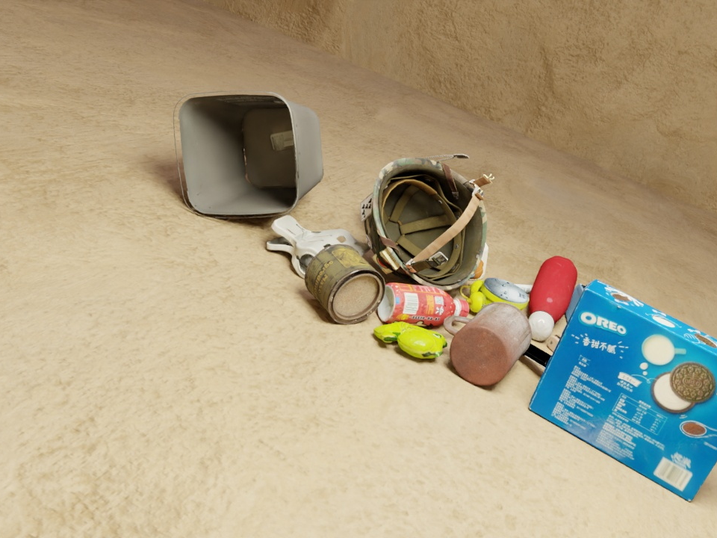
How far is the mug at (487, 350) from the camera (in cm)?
96.3
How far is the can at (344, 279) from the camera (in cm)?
96.2
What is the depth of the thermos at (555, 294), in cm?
121.2
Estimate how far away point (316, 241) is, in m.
1.04
